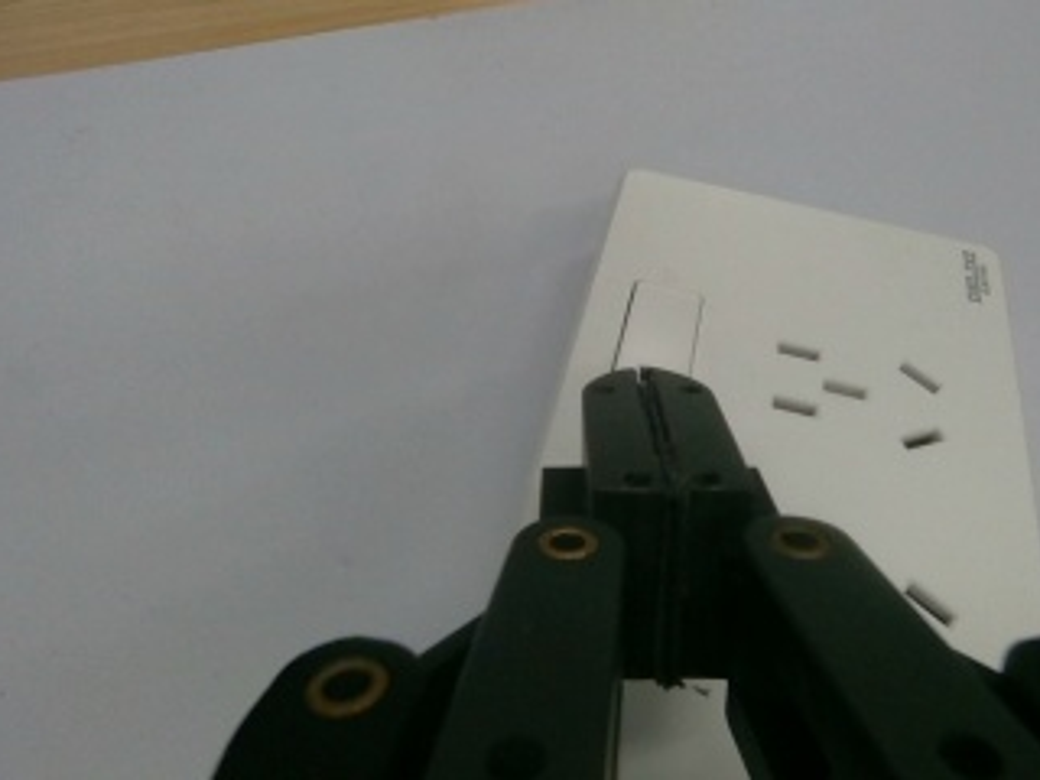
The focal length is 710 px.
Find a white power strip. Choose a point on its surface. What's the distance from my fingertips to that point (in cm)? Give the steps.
Where the fingertips would meet: at (629, 437), depth ≈ 11.4 cm
White power strip: at (823, 313), depth ≈ 14.0 cm
Forward = object depth - fingertip depth = 14.0 - 11.4 = 2.6 cm
Right of the fingertips ≈ 4.1 cm
Down from the fingertips ≈ -2.3 cm
Straight-line distance = sqrt(forward^2 + right^2 + down^2) = sqrt(2.6^2 + 4.1^2 + (-2.3)^2) = 5.4 cm
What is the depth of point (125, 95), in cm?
19.9
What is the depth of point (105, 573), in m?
0.127
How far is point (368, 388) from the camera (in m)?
0.152
